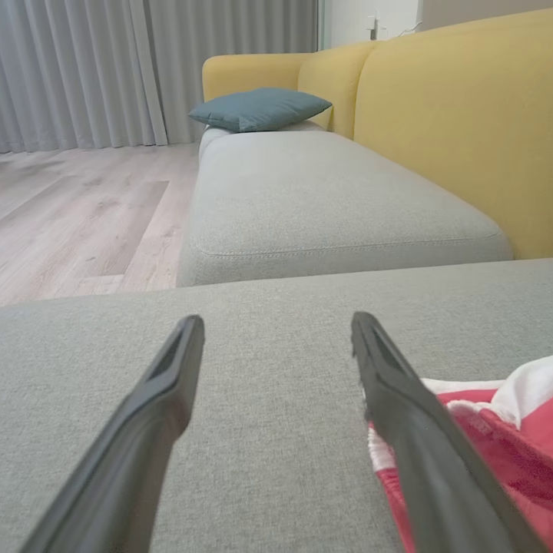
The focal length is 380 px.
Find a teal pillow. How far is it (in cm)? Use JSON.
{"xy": [263, 108], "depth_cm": 154.1}
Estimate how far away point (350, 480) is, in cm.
19.9
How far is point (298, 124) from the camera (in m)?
1.717
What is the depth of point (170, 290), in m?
0.416
